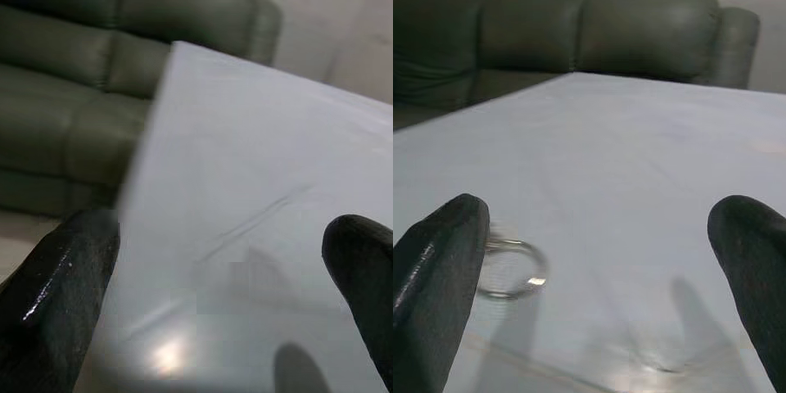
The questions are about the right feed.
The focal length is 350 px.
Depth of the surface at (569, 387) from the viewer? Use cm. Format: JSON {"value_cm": 13.4}
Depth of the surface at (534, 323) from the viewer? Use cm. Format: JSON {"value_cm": 15.8}
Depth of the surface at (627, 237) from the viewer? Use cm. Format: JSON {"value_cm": 22.3}
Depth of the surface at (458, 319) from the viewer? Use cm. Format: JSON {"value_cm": 7.8}
